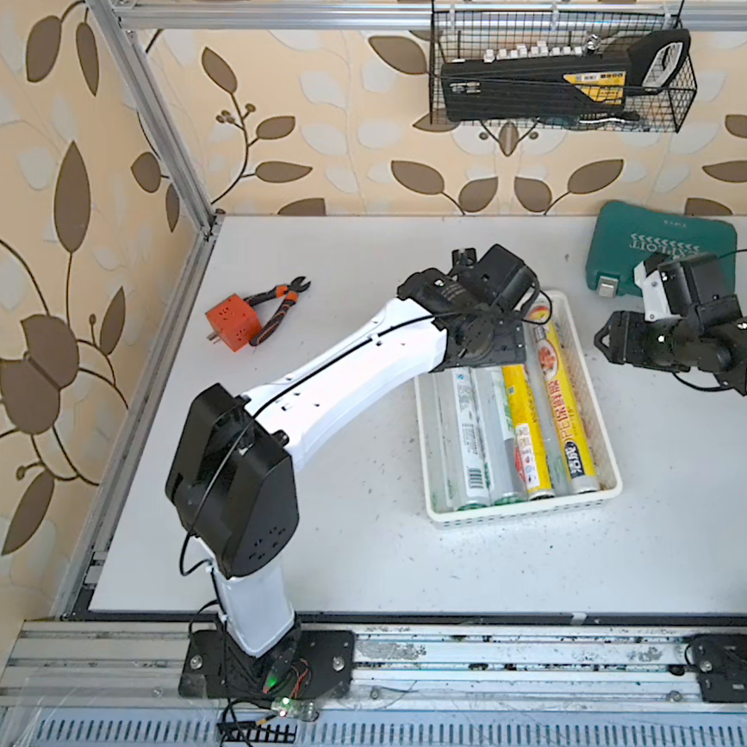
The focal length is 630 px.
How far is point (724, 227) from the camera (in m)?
1.160
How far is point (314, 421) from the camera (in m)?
0.482
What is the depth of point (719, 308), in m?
0.675
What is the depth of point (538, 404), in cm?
92.2
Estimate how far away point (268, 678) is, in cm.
65.7
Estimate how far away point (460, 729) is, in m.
0.719
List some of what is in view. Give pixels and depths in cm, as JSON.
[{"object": "green white wrap roll", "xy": [440, 433], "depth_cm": 89.1}, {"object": "green plastic tool case", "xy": [621, 237], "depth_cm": 115.5}, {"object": "aluminium front rail", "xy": [45, 669], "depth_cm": 76.3}, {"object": "orange black cutting pliers", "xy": [289, 294], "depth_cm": 110.1}, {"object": "black yellow tool in basket", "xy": [599, 77], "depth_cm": 82.3}]
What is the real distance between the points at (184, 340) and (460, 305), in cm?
67.2
